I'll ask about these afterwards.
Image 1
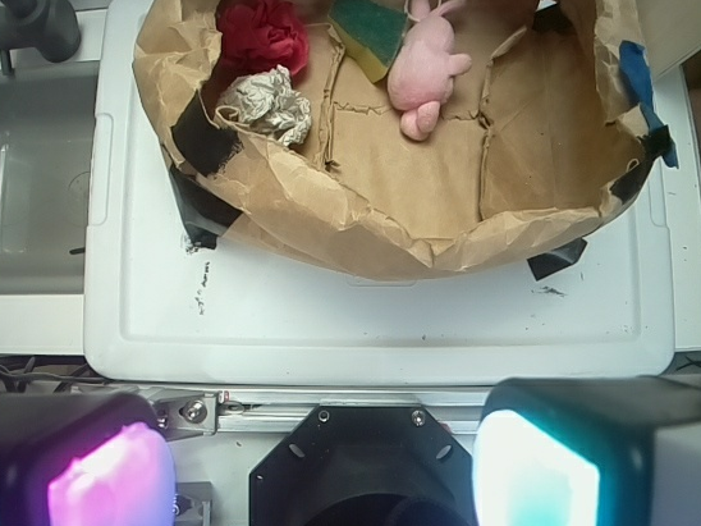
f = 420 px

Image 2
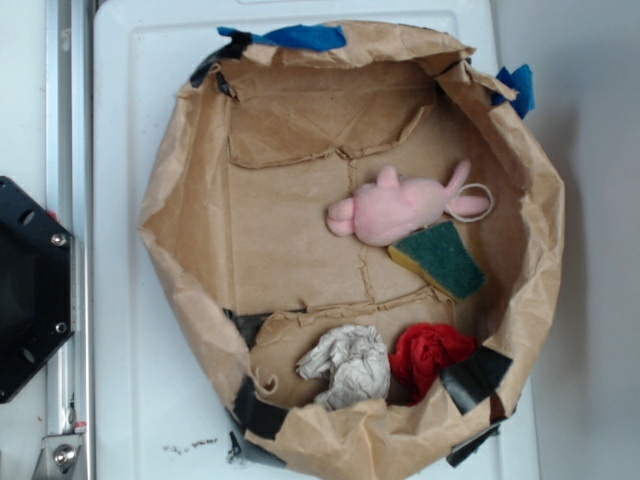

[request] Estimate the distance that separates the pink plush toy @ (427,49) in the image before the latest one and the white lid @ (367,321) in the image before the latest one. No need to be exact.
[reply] 0.18 metres
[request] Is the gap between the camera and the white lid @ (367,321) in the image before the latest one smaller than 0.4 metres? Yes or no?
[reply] Yes
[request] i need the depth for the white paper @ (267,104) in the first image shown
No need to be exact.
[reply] 0.25 metres
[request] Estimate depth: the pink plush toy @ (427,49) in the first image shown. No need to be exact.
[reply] 0.27 metres
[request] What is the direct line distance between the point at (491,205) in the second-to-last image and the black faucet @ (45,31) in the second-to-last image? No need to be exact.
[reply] 0.35 metres
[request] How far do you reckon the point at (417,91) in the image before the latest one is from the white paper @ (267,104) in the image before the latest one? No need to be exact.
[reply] 0.10 metres
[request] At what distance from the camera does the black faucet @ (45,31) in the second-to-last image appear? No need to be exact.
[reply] 0.28 metres
